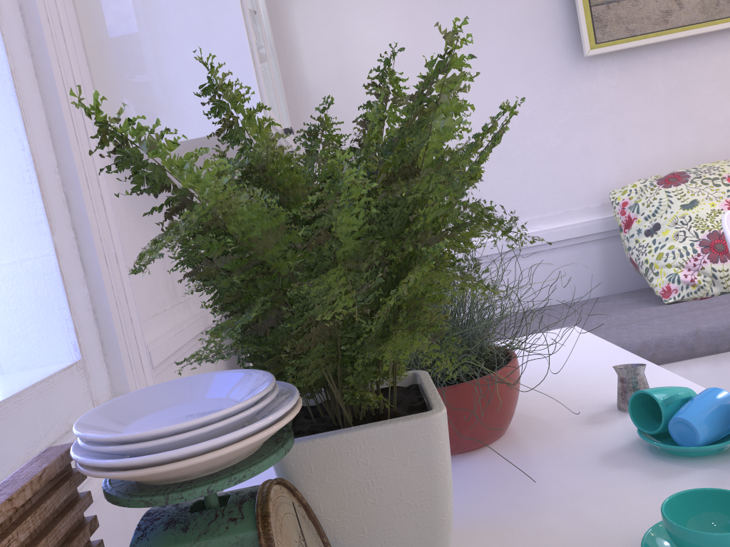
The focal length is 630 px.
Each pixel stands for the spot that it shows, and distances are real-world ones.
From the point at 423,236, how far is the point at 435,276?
0.12ft

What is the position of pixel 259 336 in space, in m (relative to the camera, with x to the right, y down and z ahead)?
(-0.09, 0.06, 0.56)

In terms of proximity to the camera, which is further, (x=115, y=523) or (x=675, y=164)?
(x=675, y=164)

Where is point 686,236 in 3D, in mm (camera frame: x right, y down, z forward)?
(1076, -123, 2114)

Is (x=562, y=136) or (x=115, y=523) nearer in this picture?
(x=115, y=523)

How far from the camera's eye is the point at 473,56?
0.40 m

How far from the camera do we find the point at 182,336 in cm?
175

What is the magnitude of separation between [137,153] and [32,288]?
956 mm

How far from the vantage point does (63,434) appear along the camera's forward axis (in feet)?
3.69

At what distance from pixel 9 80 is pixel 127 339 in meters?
0.57

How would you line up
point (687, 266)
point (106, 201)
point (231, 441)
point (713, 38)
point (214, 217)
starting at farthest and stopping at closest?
point (713, 38)
point (687, 266)
point (106, 201)
point (214, 217)
point (231, 441)

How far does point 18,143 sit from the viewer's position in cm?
121

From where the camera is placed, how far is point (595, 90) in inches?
97.4

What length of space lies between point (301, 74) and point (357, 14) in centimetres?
31

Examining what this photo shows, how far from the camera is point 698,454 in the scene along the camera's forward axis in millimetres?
738

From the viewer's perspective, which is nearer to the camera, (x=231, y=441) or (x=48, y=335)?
(x=231, y=441)

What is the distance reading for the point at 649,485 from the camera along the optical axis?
70 centimetres

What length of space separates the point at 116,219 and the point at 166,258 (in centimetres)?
38

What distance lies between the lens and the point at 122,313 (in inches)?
55.0

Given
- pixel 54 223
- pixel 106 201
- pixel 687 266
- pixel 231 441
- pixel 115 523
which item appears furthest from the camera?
pixel 687 266

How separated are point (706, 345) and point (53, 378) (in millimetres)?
1653

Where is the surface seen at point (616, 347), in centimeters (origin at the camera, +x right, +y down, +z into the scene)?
(50, 15, 125)

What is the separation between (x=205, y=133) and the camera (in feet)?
5.02
